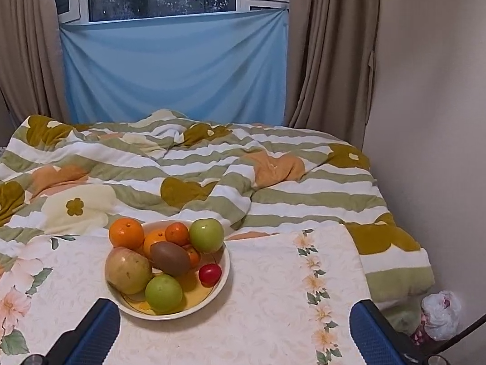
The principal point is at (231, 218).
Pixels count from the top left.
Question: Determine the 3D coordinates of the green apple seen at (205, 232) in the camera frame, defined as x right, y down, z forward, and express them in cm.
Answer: (-4.1, 1.2, 41.5)

